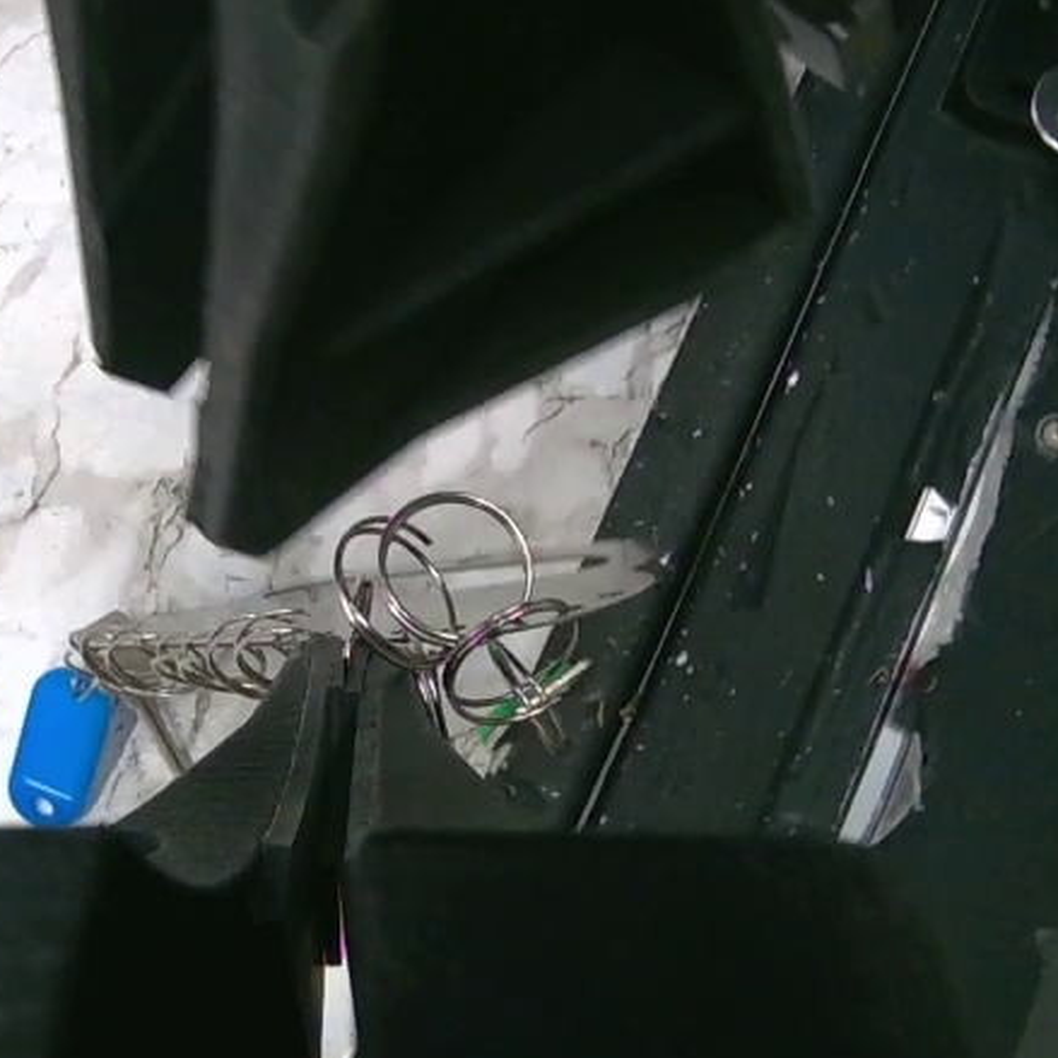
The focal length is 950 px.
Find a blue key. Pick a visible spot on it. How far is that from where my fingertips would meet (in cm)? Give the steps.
Where the fingertips would meet: at (353, 666), depth ~ 14.9 cm
Blue key: at (54, 782), depth ~ 24.4 cm
Forward = object depth - fingertip depth = 24.4 - 14.9 = 9.5 cm
Right of the fingertips ~ -8.2 cm
Down from the fingertips ~ 4.2 cm
Distance = sqrt(forward**2 + right**2 + down**2) = sqrt(9.5**2 + (-8.2)**2 + 4.2**2) = 13.2 cm
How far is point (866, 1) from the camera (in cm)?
8.8
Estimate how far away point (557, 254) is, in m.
0.11
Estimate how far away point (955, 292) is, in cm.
27.6
